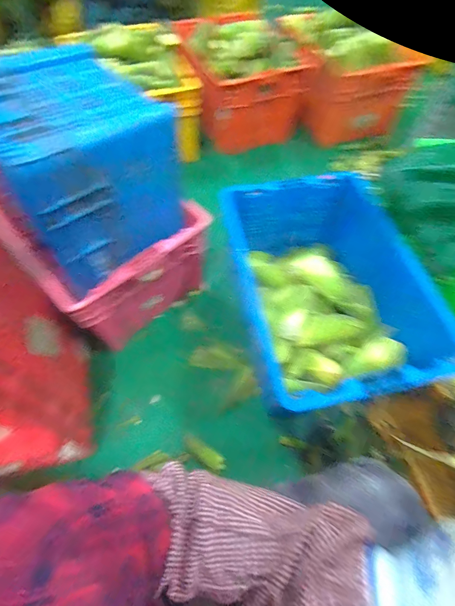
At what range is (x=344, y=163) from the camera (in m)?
1.32

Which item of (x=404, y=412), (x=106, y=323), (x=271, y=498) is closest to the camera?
(x=271, y=498)

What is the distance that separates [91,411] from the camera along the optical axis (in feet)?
2.62

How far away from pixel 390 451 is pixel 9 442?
925 millimetres

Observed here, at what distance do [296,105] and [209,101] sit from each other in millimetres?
373

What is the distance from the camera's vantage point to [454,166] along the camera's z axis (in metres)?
0.73

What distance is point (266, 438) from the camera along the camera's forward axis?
2.738 ft

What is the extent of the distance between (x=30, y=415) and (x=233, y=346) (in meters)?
0.56

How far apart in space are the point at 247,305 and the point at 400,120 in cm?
120.4

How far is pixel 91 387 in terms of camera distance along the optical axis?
81.3cm

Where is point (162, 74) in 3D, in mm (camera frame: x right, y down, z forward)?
(-252, -881, 1161)

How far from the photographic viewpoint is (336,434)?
0.79 meters

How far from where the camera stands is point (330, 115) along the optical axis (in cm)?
140.4

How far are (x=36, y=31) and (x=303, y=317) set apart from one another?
7.970 ft

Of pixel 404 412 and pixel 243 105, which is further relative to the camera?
pixel 243 105

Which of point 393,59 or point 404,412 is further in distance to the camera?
point 393,59

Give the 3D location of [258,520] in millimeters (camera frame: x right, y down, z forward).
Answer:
(30, 216, 299)

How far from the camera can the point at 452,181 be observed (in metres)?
0.75

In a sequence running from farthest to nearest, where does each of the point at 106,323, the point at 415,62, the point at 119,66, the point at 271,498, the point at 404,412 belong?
the point at 415,62, the point at 119,66, the point at 106,323, the point at 404,412, the point at 271,498

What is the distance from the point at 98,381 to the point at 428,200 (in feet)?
3.29

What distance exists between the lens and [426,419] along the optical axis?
0.65 metres

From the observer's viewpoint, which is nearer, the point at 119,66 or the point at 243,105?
the point at 119,66

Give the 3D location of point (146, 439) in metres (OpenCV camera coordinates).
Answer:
(-0.213, 0.359, 0.796)
